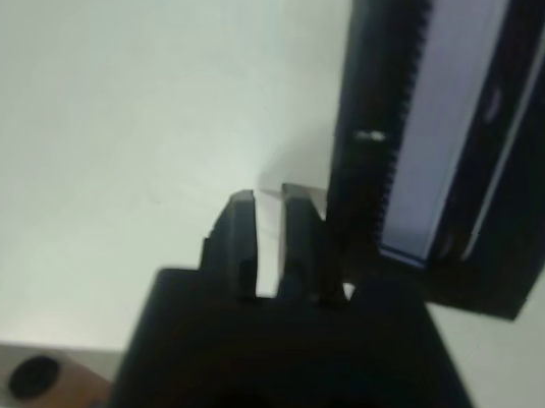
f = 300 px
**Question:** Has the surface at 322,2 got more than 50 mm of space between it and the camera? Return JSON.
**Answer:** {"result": true}

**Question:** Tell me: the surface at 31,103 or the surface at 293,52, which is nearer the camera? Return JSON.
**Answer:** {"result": "surface at 293,52"}

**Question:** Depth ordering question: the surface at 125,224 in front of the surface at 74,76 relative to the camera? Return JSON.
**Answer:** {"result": false}

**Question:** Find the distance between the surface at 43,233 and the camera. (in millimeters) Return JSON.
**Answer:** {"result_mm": 192}

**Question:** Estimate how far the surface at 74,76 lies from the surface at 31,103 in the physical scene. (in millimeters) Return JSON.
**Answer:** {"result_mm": 38}

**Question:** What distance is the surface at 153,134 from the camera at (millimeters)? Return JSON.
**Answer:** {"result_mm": 128}

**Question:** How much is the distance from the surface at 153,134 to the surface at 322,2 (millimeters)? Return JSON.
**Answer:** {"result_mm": 81}

